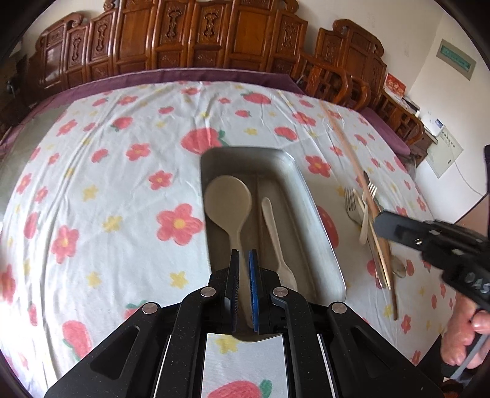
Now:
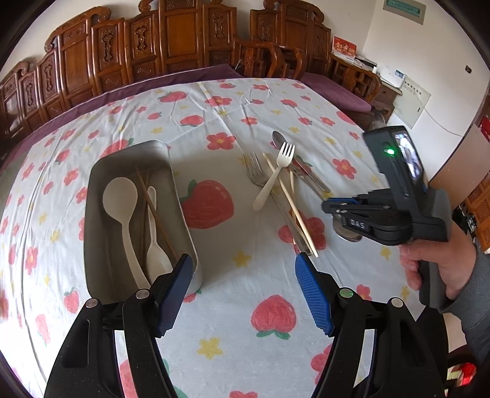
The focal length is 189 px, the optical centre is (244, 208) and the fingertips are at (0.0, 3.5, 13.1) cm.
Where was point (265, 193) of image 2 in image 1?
[366, 230]
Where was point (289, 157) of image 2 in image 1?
[373, 198]
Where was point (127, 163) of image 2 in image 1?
[235, 162]
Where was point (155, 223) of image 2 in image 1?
[278, 241]
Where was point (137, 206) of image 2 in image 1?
[249, 216]
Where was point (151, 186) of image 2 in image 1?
[266, 197]
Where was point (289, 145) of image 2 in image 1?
[373, 186]
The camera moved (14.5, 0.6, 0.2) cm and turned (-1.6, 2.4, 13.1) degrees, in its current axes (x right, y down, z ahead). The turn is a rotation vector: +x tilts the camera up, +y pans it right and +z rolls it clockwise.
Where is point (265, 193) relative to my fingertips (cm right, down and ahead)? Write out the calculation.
Match in image 1: (366, 230)
Lens distortion: too large to triangulate
Depth by eye ≈ 26.2 cm
Right of the camera = (x - centre x) * depth / focal length = (265 - 244) * 26.2 / 189 = 2.9 cm
Down from the camera = (y - centre y) * depth / focal length = (193 - 208) * 26.2 / 189 = -2.1 cm
From the fingertips = (right, down, depth) - fingertips = (2.9, -2.1, 26.2) - (0.0, 3.5, 13.1) = (2.9, -5.6, 13.1) cm
Between the fingers? no
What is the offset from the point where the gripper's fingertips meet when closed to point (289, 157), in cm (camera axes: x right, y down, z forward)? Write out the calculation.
Match in image 1: (373, 198)
Lens distortion: too large to triangulate
Depth by eye ≈ 30.7 cm
Right of the camera ≈ 7.6 cm
Down from the camera ≈ -8.7 cm
From the fingertips = (right, down, depth) - fingertips = (7.6, -8.7, 30.7) - (0.0, 3.5, 13.1) = (7.6, -12.2, 17.6) cm
Between the fingers? no
